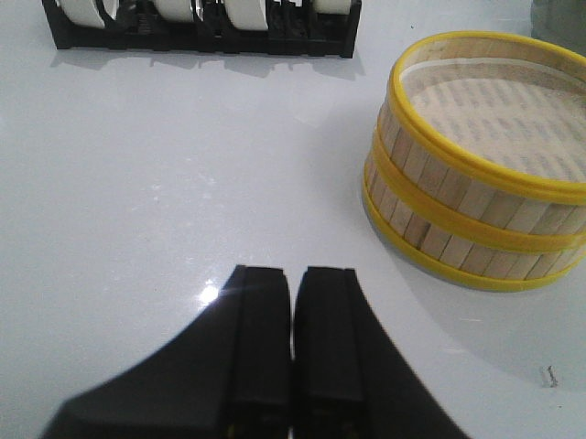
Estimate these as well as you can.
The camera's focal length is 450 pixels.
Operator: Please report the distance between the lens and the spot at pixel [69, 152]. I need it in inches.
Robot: 18.4 in
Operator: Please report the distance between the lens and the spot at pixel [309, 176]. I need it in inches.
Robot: 18.6 in
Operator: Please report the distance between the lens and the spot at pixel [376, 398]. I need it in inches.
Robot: 2.8 in
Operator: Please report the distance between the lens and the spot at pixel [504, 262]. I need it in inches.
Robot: 14.3 in
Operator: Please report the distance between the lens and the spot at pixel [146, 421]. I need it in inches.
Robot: 2.4 in
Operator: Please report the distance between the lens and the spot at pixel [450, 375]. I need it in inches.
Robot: 13.3 in
